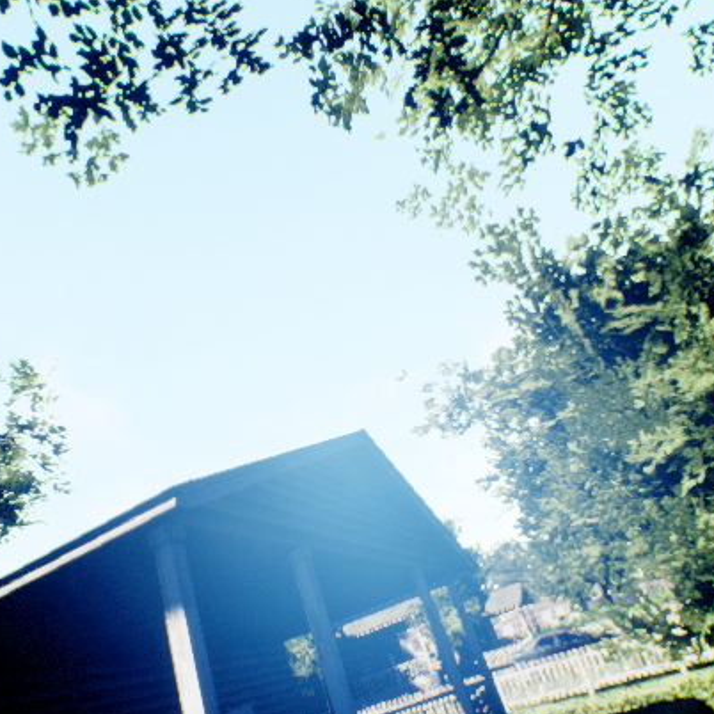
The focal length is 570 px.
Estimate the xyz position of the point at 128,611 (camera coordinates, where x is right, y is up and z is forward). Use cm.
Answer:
(-299, -335, 693)

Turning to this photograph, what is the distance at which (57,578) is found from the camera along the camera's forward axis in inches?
202

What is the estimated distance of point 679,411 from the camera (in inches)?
194

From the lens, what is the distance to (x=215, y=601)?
796cm

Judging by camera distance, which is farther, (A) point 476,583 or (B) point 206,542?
(A) point 476,583

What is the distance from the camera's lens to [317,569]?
830cm

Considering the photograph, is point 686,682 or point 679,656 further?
point 686,682

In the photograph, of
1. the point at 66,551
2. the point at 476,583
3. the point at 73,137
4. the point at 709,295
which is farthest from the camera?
the point at 476,583

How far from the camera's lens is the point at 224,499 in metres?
5.95

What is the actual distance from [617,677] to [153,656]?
14.1m

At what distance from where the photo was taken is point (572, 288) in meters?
6.42

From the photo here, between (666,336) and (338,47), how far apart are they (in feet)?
16.9

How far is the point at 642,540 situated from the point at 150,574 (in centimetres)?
493

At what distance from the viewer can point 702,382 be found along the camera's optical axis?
500cm

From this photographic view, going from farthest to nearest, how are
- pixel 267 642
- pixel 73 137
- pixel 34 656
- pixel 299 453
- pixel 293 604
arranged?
pixel 267 642 → pixel 293 604 → pixel 34 656 → pixel 299 453 → pixel 73 137

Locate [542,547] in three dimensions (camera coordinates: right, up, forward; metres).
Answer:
(6.52, -6.83, 19.38)

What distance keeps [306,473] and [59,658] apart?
15.3ft

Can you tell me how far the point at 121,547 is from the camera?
5021 millimetres

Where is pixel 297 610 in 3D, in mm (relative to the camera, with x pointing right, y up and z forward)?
(-1215, -5169, 10838)

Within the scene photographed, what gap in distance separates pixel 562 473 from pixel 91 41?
2029cm

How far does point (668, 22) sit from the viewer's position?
11.5 feet

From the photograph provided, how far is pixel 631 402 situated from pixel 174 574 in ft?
13.8

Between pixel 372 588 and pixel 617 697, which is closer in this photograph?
pixel 372 588
